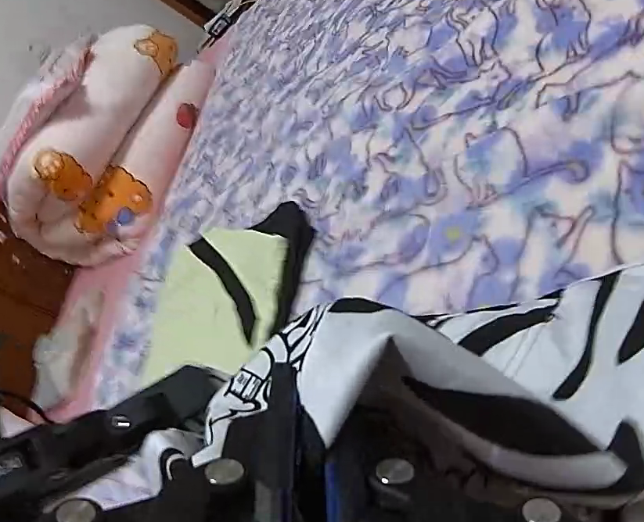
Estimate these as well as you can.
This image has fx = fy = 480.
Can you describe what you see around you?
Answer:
I'm looking over a surface covered with a purple, blue and white patterned sheet, with a rolled pale pink quilt printed with bears at the left. White fabric with bold black markings is bunched up close to my gripper, and a pale green piece with black stripes lies beside it. Black mechanical parts with silver screws are along the bottom of the view.
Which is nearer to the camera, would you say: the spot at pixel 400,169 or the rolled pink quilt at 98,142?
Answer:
spot at pixel 400,169
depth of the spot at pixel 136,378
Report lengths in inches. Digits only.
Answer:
27.9
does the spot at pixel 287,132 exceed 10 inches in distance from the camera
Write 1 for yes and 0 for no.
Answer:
1
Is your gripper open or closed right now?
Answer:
I can't tell for sure, because the fabric hides much of my gripper.
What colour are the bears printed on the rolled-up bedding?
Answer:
Orange.
